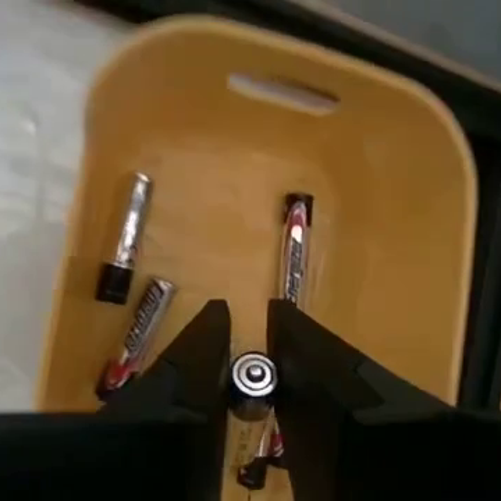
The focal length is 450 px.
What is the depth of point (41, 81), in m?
0.15
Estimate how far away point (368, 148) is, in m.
0.15
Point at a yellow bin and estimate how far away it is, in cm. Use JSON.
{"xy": [252, 117], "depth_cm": 14.8}
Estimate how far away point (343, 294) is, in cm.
16.2
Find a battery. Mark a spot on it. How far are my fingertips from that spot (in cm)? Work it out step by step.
Where the fingertips would meet: at (248, 324), depth ≈ 10.9 cm
Battery: at (121, 368), depth ≈ 14.5 cm
Forward = object depth − fingertip depth = 14.5 − 10.9 = 3.6 cm
Right of the fingertips ≈ -3.7 cm
Down from the fingertips ≈ 2.0 cm
Straight-line distance = √(forward² + right² + down²) = √(3.6² + (-3.7)² + 2.0²) = 5.5 cm
